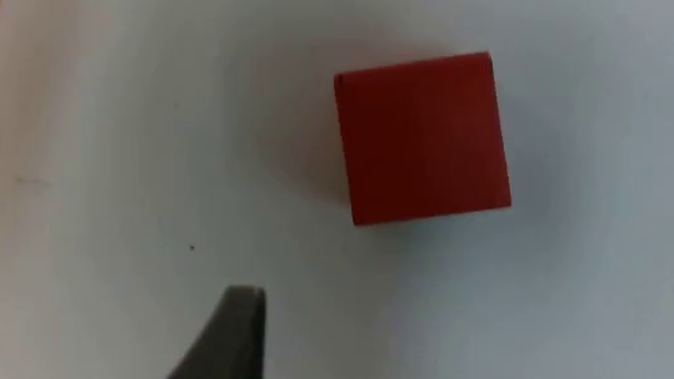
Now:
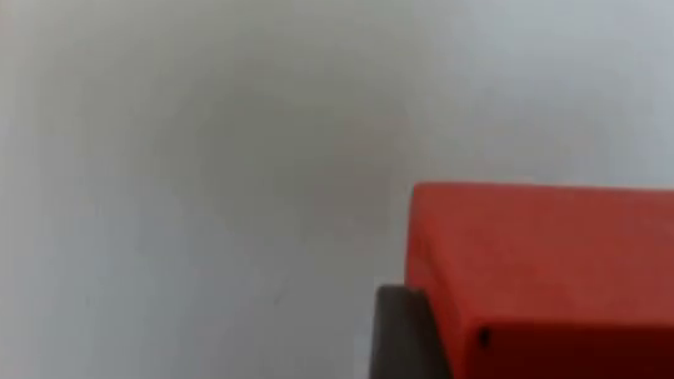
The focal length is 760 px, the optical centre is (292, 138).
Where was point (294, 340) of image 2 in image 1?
[309, 129]
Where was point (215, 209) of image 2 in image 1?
[251, 40]
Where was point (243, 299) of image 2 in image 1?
[273, 103]
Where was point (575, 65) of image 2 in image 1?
out of view
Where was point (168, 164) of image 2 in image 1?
[218, 11]
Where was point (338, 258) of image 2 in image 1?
[334, 67]
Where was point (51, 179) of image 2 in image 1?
[144, 27]
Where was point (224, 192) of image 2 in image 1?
[256, 27]
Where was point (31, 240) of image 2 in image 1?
[132, 71]
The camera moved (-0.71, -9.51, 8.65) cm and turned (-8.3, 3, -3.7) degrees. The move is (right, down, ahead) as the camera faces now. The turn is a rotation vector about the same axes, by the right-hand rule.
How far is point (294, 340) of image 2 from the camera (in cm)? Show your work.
Match in image 1: (309, 129)
Lens distortion: small
With the camera's turn undone = (309, 129) rotated by (8.3, -3, 3.7) degrees = (273, 18)
Parallax in y = 18 - 340 = -322 px
Pixels from centre = 18 - 138 = -120 px
Depth = (focal length × move down - pixels from centre × move ahead) / parallax = (760 × (-9.51) - (-120) × 8.65) / (-322) = (-7227.6 - (-1038)) / (-322) = -6189.6 / (-322) = 19.2 cm
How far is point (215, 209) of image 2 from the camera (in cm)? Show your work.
Match in image 1: (251, 40)
Lens distortion: small
With the camera's turn undone = (251, 40) rotated by (8.3, -3, 3.7) degrees = (219, -79)
Parallax in y = -79 - 209 = -288 px
Pixels from centre = -79 - 138 = -217 px
Depth = (focal length × move down - pixels from centre × move ahead) / parallax = (760 × (-9.51) - (-217) × 8.65) / (-288) = (-7227.6 - (-1877.05)) / (-288) = -5350.55 / (-288) = 18.6 cm
